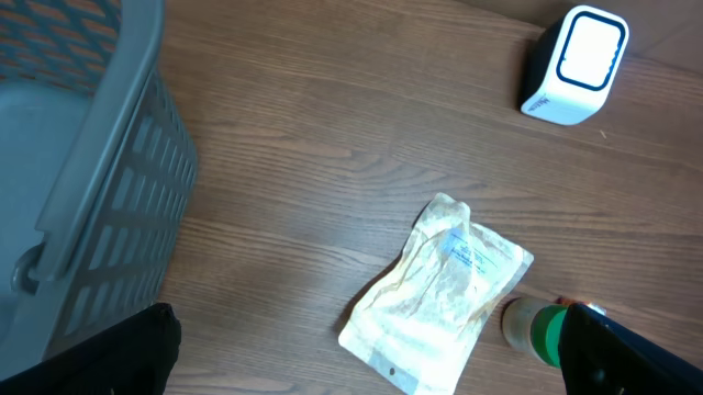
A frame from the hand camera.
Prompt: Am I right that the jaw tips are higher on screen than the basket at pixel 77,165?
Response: No.

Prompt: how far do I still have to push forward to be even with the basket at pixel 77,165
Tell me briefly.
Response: The basket at pixel 77,165 is 74mm ahead.

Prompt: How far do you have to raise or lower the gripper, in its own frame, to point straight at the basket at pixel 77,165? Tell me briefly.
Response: Target offset 17mm up.

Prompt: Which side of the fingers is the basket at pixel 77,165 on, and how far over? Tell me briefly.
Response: 120mm to the left.

